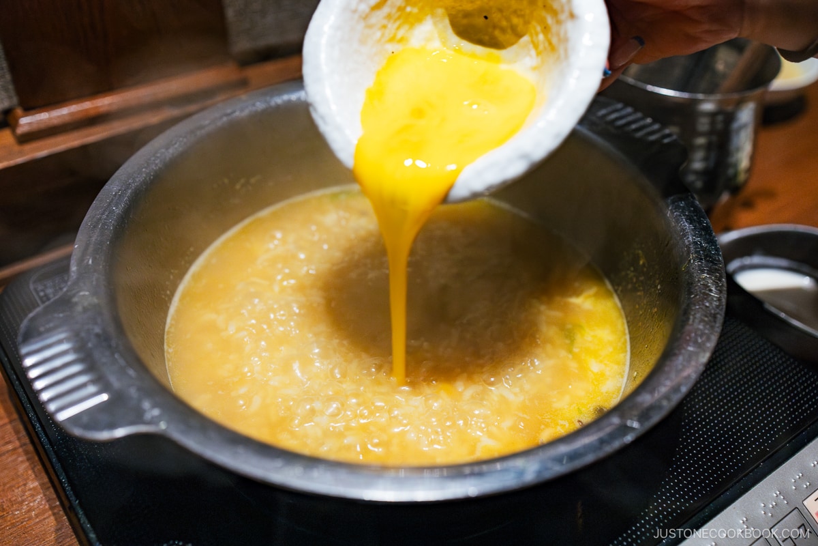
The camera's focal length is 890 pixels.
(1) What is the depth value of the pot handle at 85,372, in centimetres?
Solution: 31.1
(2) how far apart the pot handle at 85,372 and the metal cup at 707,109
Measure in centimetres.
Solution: 34.2
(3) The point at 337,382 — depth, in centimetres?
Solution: 39.6
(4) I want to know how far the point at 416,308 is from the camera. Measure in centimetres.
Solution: 43.7
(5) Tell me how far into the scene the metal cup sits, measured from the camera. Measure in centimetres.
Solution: 47.5
